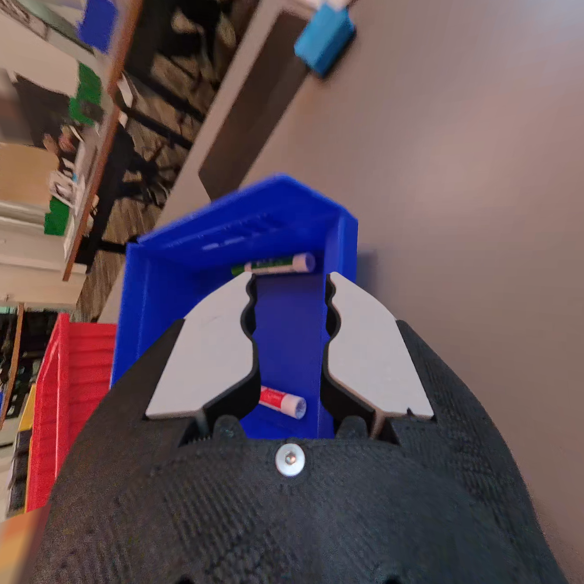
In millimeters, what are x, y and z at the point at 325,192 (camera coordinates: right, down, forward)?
(34, -103, 254)

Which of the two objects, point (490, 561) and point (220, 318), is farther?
point (220, 318)

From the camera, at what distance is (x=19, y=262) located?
3659mm

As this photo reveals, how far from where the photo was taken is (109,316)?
2.022ft

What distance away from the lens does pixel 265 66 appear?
341 mm

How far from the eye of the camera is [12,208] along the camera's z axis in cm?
362.6

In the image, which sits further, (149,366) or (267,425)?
(267,425)

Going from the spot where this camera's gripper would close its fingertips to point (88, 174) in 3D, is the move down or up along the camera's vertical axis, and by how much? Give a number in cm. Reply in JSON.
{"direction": "up", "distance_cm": 65.1}

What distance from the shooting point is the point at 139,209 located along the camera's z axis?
9.515 ft

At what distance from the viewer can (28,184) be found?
1388mm

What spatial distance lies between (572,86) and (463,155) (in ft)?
0.19

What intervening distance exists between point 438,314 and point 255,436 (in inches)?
8.20

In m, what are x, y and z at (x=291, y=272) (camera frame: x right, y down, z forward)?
(0.000, -0.021, 0.268)

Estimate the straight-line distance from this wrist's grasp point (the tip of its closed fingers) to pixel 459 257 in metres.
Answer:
0.12

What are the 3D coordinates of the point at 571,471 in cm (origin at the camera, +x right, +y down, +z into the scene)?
(14.7, 9.5, 12.9)

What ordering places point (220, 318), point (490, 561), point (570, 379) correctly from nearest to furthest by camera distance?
1. point (490, 561)
2. point (220, 318)
3. point (570, 379)

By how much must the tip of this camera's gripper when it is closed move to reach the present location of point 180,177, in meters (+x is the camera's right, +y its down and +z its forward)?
(-0.224, -0.220, 0.346)

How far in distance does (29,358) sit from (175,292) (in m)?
3.02

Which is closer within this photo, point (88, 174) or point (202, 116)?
point (88, 174)

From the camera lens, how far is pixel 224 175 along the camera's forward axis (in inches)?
15.06

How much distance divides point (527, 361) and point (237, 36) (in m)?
2.57

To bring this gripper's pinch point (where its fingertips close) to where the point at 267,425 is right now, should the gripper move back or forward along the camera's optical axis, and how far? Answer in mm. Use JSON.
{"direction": "forward", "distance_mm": 117}

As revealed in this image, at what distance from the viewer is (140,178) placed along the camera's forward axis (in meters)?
2.21

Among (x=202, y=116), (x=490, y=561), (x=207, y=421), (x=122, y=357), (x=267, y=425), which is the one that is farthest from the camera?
(x=202, y=116)

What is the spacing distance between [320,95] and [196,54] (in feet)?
7.34

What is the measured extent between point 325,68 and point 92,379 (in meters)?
0.58

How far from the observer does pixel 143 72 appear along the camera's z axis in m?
1.18
